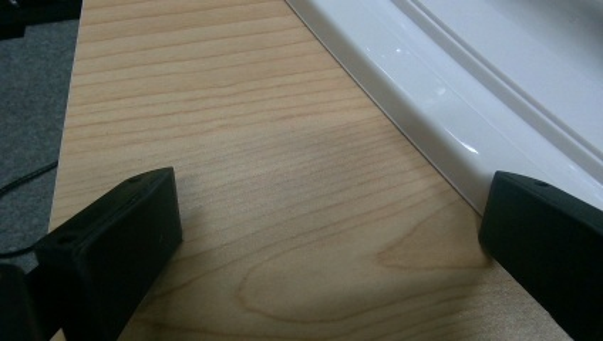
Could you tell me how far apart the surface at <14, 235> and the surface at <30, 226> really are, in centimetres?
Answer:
Approximately 3.7 cm.
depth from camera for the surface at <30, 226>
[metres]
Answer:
The surface at <30, 226> sits about 0.765 m away.
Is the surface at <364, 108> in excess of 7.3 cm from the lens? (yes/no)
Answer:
Yes.
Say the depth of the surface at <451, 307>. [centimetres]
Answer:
About 9.2 cm.
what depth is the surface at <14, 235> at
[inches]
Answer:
The depth is 29.8 in.
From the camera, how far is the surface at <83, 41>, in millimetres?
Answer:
I'd estimate 133 mm.
